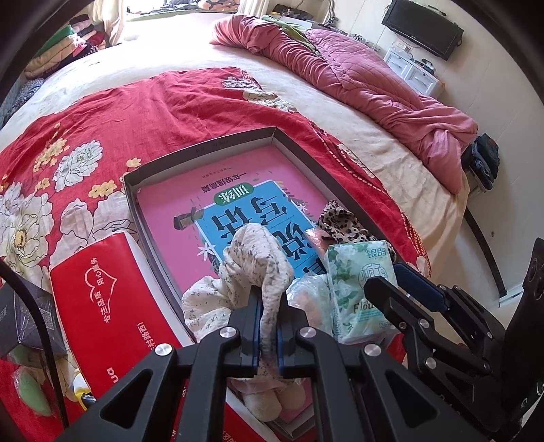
the spot at 347,102 vs the spot at 422,331 nearer:
spot at 422,331
the spot at 124,128 vs the spot at 293,389 nearer:
spot at 293,389
the spot at 218,204 vs the spot at 315,103 nearer:
spot at 218,204
Euclidean the spot at 315,103–the spot at 97,292 (mm):
563
depth at the spot at 97,292 (mm):
84
